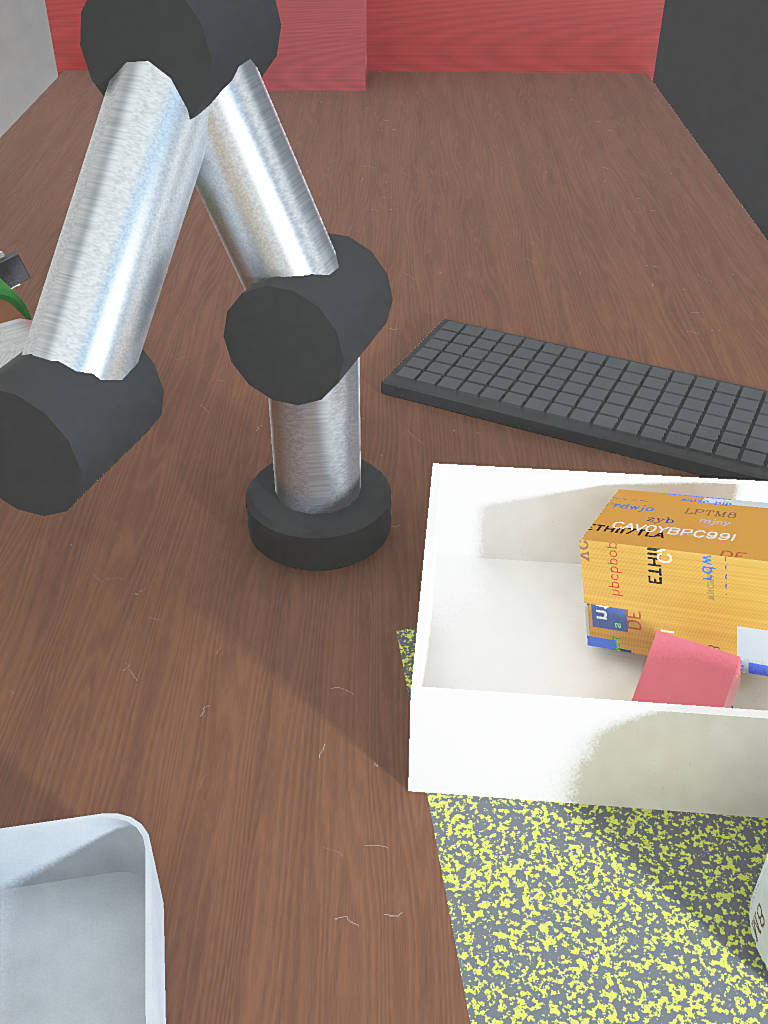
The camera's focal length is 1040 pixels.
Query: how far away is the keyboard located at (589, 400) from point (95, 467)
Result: 445 mm.
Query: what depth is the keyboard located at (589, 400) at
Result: 845 mm.
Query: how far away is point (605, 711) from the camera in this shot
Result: 506 mm.
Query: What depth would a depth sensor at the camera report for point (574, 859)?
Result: 523 mm.
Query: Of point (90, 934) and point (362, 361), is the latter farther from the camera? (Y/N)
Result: Y.
